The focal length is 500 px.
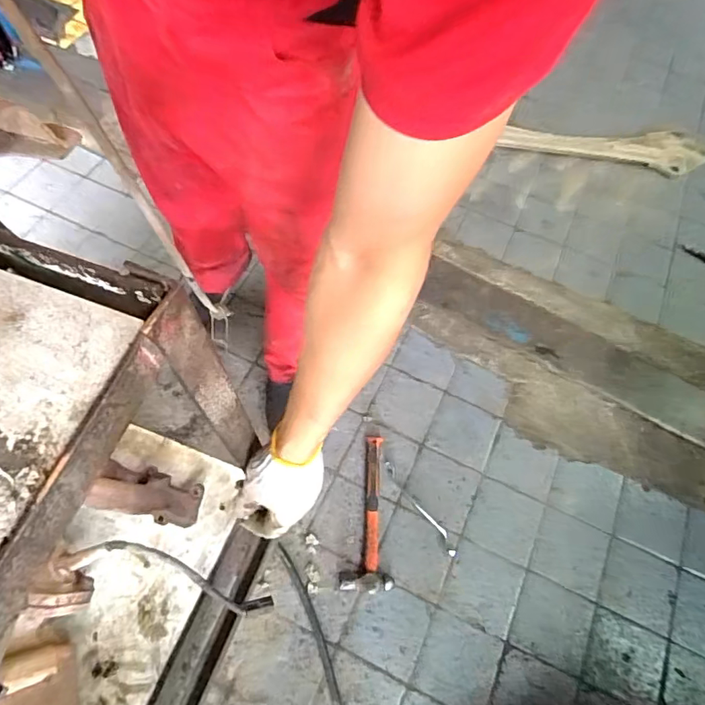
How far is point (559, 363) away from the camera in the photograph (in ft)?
4.259

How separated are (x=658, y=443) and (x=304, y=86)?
47.05 inches

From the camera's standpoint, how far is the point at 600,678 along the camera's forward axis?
0.993 meters

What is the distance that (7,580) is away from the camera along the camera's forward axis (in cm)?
24.7

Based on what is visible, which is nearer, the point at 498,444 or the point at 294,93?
the point at 294,93

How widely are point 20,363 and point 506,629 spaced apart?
3.440 ft

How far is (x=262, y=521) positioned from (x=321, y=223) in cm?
40.4

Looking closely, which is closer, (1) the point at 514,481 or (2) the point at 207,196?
(2) the point at 207,196

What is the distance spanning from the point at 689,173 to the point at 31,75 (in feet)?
7.594

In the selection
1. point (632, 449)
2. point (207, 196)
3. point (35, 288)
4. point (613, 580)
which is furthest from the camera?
point (632, 449)

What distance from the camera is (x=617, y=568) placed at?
3.555ft

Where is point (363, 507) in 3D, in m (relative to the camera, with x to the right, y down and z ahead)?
(0.025, 0.349, 1.120)

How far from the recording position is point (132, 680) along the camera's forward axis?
1.988ft

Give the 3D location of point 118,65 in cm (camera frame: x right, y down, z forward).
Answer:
(-27.9, -34.1, 59.1)

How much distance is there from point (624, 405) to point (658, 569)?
1.277ft

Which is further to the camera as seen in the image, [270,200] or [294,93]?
[270,200]

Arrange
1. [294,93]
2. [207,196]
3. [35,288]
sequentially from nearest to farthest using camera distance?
[35,288], [294,93], [207,196]

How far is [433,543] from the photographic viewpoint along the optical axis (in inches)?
42.76

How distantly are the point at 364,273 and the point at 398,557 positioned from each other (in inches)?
34.33

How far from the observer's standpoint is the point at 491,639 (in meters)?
1.014

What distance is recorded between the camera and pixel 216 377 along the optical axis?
1.337ft

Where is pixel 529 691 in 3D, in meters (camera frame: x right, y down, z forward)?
(0.342, 0.654, 0.959)

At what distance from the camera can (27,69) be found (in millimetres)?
1766
